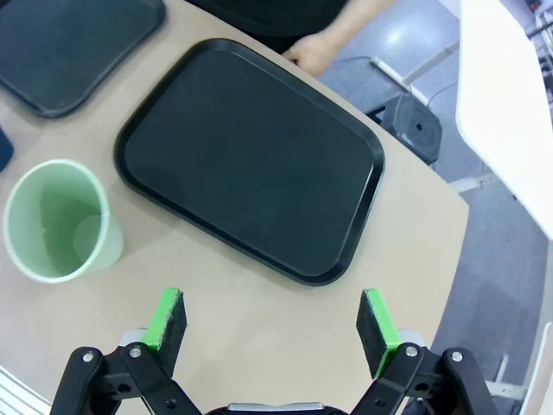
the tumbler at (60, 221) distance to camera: 26.6 centimeters.
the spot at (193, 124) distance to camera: 38.8 centimeters.
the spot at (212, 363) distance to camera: 35.0 centimeters.
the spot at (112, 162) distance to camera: 34.8 centimeters.
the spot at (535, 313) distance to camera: 185.7 centimeters.
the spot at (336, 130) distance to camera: 45.9 centimeters.
